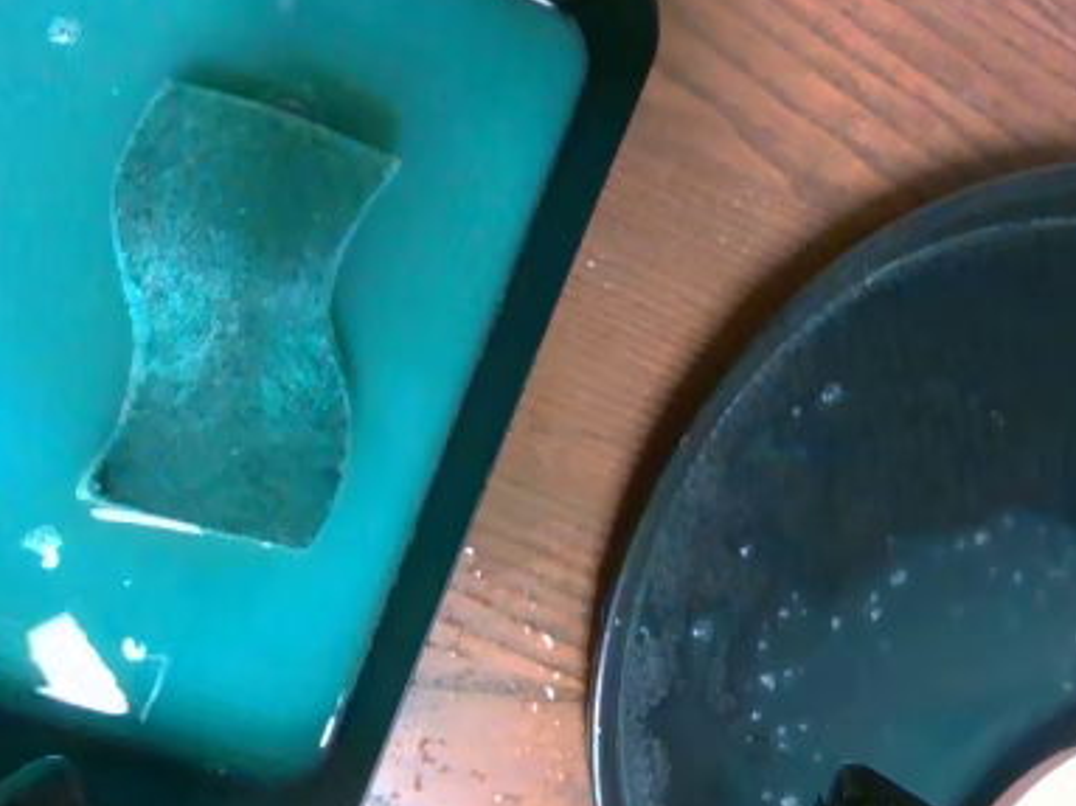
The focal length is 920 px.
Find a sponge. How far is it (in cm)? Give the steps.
Position in the image: (237, 307)
Edge pixels: (194, 530), (269, 101)
Size in pixels = sqrt((269 - 194)^2 + (530 - 101)^2) = 436 px
Actual size ≈ 11.9 cm
Distance = focal length * actual size / size in pixels = 920 * 11.9 / 436 = 25.1 cm
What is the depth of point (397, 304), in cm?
27.7
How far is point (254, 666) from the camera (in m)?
0.29
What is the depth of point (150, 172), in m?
0.24
